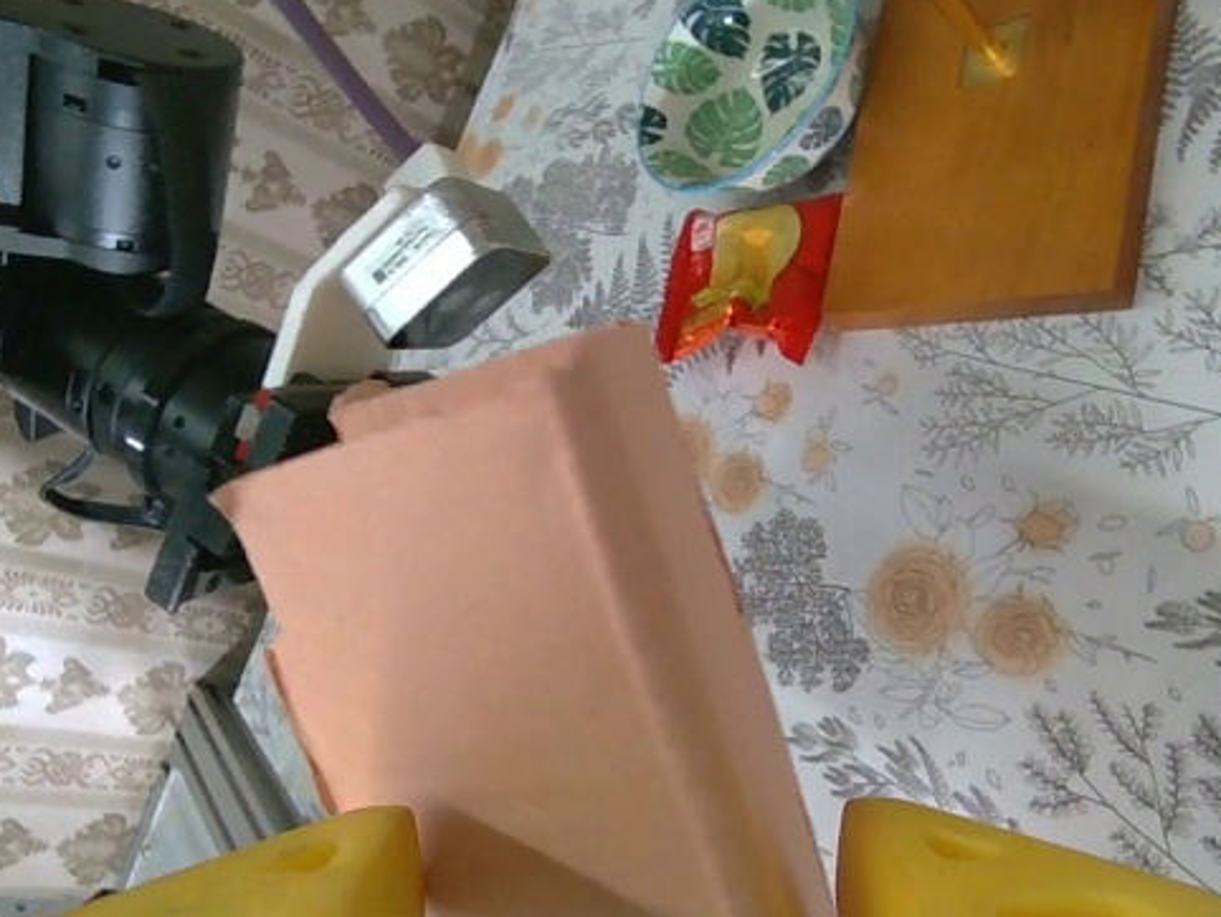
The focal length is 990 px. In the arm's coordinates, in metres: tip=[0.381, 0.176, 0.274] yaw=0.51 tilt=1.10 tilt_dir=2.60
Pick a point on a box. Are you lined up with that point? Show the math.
Box: pixel (510, 624)
Going straight down, the gripper lands at: (630, 847)
Gap right in the picture ≈ 0.010 m, ignoring height (the point only appears left of the landing spot because of the viewpoint)
Gap up in the picture ≈ 0.015 m
Picture right, in the arm's axes = (cos(yaw), sin(yaw)) = (cos(0.51), sin(0.51)) = (0.873, 0.488)
Picture up, in the arm's axes = (-sin(yaw), cos(yaw)) = (-0.488, 0.873)
Move = gap right × picture right + gap up × picture up = 0.010 × (0.873, 0.488) + 0.015 × (-0.488, 0.873) = (0.001, 0.018) m
Goal = tip + move = (0.381, 0.176) + (0.001, 0.018) = (0.382, 0.194) m
Length of the move = √(0.001² + 0.018²) = 0.018 m
Lined up (within 0.02 m)? 0.018 < 0.02, so yes
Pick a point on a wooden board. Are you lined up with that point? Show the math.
Wooden board: pixel (1017, 89)
Going straight down, the gripper lands at: (630, 847)
Gap right in the picture ≈ -0.012 m, ignoring height (the point only appears right of the landing spot because of the viewpoint)
Gap up in the picture ≈ 0.279 m
Picture right, in the arm's axes = (cos(yaw), sin(yaw)) = (cos(0.51), sin(0.51)) = (0.873, 0.488)
Picture up, in the arm's axes = (-sin(yaw), cos(yaw)) = (-0.488, 0.873)
Move = gap right × picture right + gap up × picture up = -0.012 × (0.873, 0.488) + 0.279 × (-0.488, 0.873) = (-0.147, 0.238) m
Goal = tip + move = (0.381, 0.176) + (-0.147, 0.238) = (0.234, 0.414) m
Length of the move = √((-0.147)² + 0.238²) = 0.280 m
Lined up (within 0.02 m)? 0.280 ≥ 0.02, so no
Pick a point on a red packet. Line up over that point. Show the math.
Red packet: pixel (751, 279)
Going straight down, the gripper lands at: (630, 847)
Gap right in the picture ≈ -0.140 m, ignoring height (the point only appears right of the landing spot because of the viewpoint)
Gap up in the picture ≈ 0.257 m
Picture right, in the arm's axes = (cos(yaw), sin(yaw)) = (cos(0.51), sin(0.51)) = (0.873, 0.488)
Picture up, in the arm's axes = (-sin(yaw), cos(yaw)) = (-0.488, 0.873)
Move = gap right × picture right + gap up × picture up = -0.140 × (0.873, 0.488) + 0.257 × (-0.488, 0.873) = (-0.248, 0.156) m
Goal = tip + move = (0.381, 0.176) + (-0.248, 0.156) = (0.133, 0.332) m
Length of the move = √((-0.248)² + 0.156²) = 0.293 m
Lined up already (within 0.02 m)? 0.293 ≥ 0.02, so no
